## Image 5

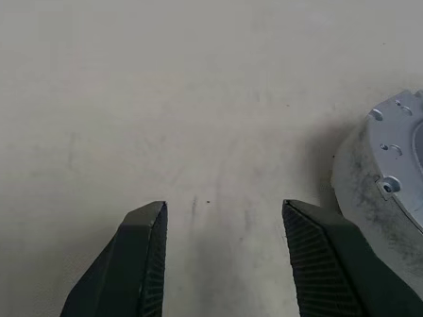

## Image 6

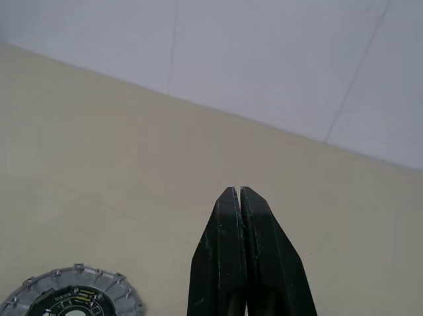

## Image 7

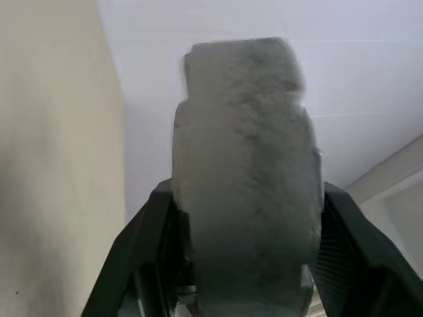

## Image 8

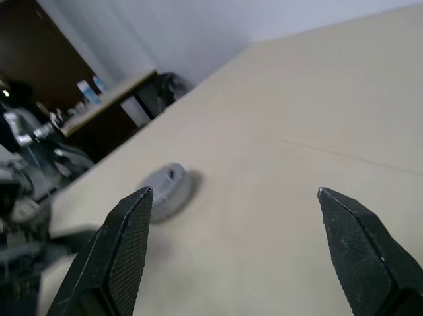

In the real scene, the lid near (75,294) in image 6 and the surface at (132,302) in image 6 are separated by 4.1 centimetres, point to point.
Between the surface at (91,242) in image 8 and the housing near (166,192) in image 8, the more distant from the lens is the housing near (166,192) in image 8.
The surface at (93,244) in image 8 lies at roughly 7.0 centimetres from the camera.
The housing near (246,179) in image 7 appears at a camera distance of 6.3 centimetres.
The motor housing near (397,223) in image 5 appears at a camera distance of 12.4 centimetres.
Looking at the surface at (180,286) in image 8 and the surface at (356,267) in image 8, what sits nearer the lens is the surface at (356,267) in image 8.
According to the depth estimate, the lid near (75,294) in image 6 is 18.1 centimetres from the camera.
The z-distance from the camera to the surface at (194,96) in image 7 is 7.5 centimetres.
